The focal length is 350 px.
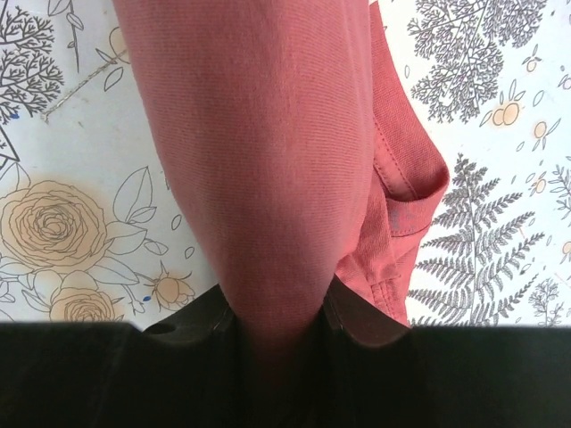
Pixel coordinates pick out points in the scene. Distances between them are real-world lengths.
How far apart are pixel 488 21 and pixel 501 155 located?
0.07 m

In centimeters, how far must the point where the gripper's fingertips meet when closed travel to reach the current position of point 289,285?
6.1

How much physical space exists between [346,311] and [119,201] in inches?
4.19

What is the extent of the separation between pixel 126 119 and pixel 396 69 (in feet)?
0.39

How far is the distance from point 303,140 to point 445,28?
0.415 feet

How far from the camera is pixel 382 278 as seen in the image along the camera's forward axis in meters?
0.18

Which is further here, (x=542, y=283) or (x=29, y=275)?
(x=542, y=283)

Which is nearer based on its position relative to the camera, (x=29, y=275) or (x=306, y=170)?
(x=306, y=170)

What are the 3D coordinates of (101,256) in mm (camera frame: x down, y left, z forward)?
(16, 79, 149)

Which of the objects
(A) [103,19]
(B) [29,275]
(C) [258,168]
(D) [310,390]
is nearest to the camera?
(C) [258,168]

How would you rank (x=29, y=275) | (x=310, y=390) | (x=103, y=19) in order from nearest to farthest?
(x=310, y=390) → (x=103, y=19) → (x=29, y=275)

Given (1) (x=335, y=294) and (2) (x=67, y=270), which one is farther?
(2) (x=67, y=270)

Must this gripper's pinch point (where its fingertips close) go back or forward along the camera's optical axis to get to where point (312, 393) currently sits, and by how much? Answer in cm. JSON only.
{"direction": "back", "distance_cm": 4.5}

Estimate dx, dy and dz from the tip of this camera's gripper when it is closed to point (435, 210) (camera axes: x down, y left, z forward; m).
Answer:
(-0.023, -0.082, 0.039)

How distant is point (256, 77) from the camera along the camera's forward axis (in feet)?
0.25

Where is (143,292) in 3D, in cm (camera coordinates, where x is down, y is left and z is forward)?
(3.4, 6.5, 15.9)

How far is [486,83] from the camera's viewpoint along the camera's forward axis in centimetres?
17.3

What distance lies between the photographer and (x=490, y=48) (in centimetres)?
16.7

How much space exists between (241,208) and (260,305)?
0.084 ft

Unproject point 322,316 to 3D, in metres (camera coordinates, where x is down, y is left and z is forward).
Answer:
(0.025, -0.009, 0.090)

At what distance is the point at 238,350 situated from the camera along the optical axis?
9.1 centimetres

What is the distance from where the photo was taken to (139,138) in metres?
0.14

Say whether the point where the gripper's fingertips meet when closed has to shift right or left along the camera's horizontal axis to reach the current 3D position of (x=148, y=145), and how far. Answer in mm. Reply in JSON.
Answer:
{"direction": "left", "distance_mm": 54}

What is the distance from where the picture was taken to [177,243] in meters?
0.16

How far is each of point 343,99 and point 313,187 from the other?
0.02m

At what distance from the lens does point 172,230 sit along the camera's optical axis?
0.506 ft

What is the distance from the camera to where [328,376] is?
0.08 meters
